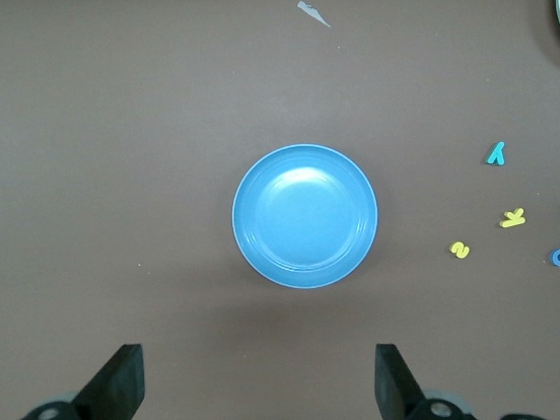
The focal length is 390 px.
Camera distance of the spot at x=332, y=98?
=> roughly 54.5 cm
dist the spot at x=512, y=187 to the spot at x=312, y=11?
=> roughly 37.6 cm
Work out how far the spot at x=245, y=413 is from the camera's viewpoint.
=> roughly 58.2 cm
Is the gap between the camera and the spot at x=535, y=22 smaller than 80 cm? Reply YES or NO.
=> YES
